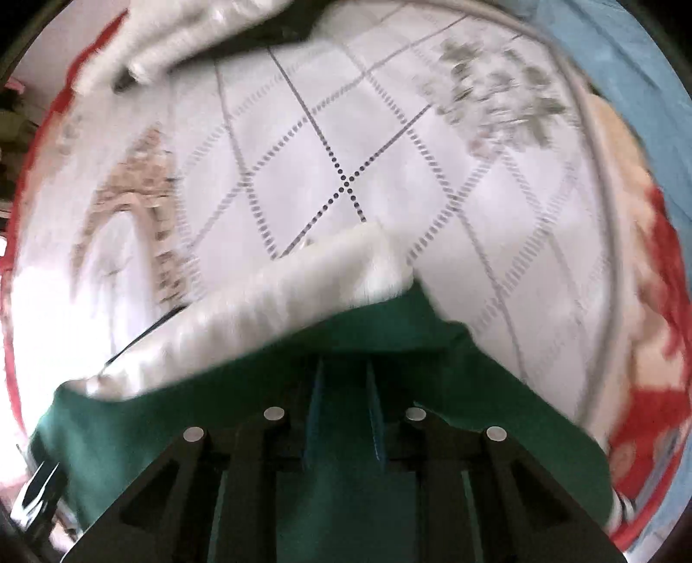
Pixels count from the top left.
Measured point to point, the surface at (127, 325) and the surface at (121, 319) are 1.5 centimetres apart.
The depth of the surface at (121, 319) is 25.1 centimetres.
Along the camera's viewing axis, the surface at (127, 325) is 25.1 centimetres out.
